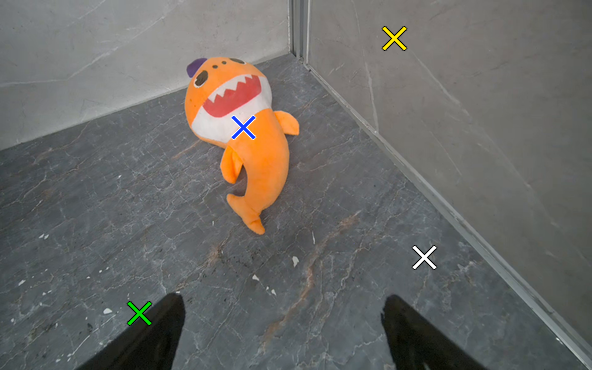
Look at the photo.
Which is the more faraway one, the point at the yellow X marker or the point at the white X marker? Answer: The point at the yellow X marker
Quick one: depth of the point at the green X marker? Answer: 22.0 centimeters
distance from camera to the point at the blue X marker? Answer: 25.2 centimeters
